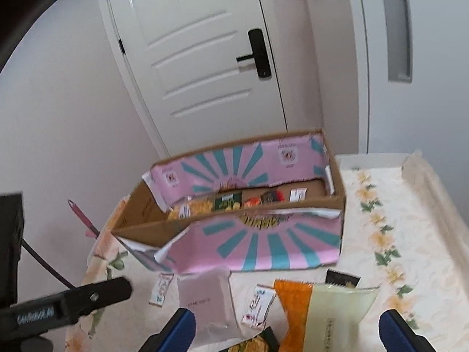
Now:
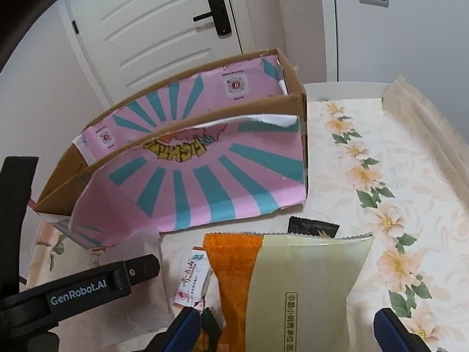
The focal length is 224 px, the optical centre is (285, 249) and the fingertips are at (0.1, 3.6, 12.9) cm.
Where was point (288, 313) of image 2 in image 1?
[328, 330]
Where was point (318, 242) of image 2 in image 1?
[345, 290]
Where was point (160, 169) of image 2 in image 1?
[243, 231]
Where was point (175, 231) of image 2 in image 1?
[242, 271]
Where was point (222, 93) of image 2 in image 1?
[277, 160]
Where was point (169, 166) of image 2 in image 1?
[250, 230]
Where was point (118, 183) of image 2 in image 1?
[207, 234]
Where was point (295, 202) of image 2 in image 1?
[332, 260]
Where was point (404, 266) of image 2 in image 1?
[402, 307]
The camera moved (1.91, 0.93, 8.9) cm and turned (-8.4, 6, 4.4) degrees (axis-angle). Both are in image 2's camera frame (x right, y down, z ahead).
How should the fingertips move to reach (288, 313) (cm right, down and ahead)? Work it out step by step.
In image 1: (328, 330)
Lens distortion: too large to triangulate
Estimated depth ~ 9.7 cm
Right of the camera = (x - centre x) * depth / focal length = (288 - 285) * 9.7 / 224 = 0.1 cm
Down from the camera = (y - centre y) * depth / focal length = (313 - 249) * 9.7 / 224 = 2.8 cm
From the fingertips = (right, down, depth) - fingertips = (0.1, 2.8, 9.7) - (0.1, 3.6, 12.9) = (0.0, -0.8, -3.2) cm
Would closing now pinch that exact spot? maybe
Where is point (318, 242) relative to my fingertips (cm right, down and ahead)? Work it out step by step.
In image 1: (345, 290)
Lens distortion: too large to triangulate
Estimated depth ~ 12.5 cm
Right of the camera = (x - centre x) * depth / focal length = (318 - 285) * 12.5 / 224 = 1.8 cm
Down from the camera = (y - centre y) * depth / focal length = (242 - 249) * 12.5 / 224 = -0.4 cm
From the fingertips = (right, down, depth) - fingertips = (1.8, -0.4, 12.5) - (0.1, 3.6, 12.9) = (1.7, -4.0, -0.4) cm
Would closing now pinch that exact spot? no
